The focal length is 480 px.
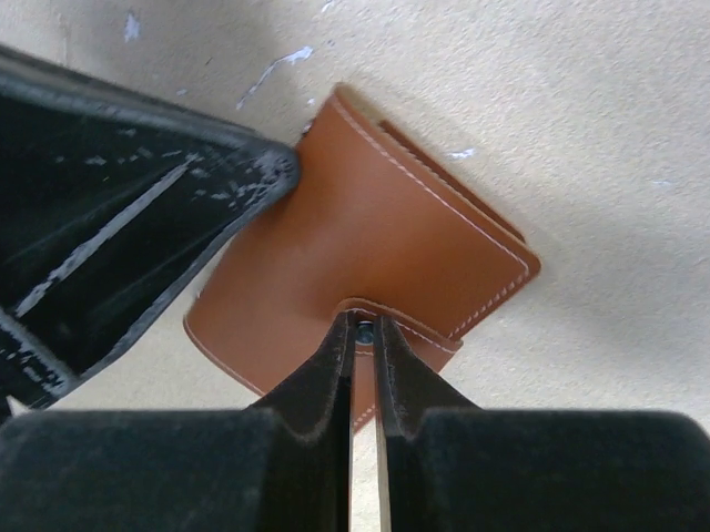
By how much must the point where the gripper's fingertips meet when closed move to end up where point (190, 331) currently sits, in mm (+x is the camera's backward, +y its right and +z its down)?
(-20, -60, 5)

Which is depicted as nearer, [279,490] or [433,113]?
[279,490]

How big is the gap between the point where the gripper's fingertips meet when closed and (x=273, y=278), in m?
0.03

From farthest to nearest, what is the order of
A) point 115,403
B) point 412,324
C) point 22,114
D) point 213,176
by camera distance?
point 115,403 → point 412,324 → point 213,176 → point 22,114

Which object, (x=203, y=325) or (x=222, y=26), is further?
(x=203, y=325)

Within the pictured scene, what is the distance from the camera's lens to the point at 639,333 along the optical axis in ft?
0.45

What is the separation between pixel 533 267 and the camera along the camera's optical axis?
0.13 m

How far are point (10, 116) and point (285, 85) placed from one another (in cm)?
6.6

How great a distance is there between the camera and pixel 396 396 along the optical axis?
83 mm

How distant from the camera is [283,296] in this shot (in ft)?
0.50

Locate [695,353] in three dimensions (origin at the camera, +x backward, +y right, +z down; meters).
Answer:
(-0.136, 0.100, 0.025)

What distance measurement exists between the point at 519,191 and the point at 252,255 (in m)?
0.08

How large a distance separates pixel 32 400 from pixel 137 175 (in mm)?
51

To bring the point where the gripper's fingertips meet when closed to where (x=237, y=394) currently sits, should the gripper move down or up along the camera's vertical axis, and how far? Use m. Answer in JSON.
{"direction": "down", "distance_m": 0.033}

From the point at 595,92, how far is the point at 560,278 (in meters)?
0.05

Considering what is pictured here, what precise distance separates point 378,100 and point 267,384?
3.91 inches

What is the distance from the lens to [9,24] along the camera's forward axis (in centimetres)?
14.2

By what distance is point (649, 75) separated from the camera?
0.11 meters

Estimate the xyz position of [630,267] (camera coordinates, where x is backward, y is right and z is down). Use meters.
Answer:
(-0.130, 0.076, 0.000)

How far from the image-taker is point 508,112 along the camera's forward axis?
120 millimetres

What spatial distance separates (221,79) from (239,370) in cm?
9.4

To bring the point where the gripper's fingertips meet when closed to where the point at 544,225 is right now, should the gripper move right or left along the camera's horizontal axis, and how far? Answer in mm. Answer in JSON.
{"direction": "right", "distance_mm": 49}

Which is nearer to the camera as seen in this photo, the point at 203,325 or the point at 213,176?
the point at 213,176

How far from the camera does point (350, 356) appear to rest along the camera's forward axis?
0.11m

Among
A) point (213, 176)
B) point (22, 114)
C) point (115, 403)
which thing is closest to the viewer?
point (22, 114)

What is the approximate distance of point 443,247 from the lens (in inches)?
5.20

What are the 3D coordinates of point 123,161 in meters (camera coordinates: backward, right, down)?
(-0.099, -0.047, -0.021)
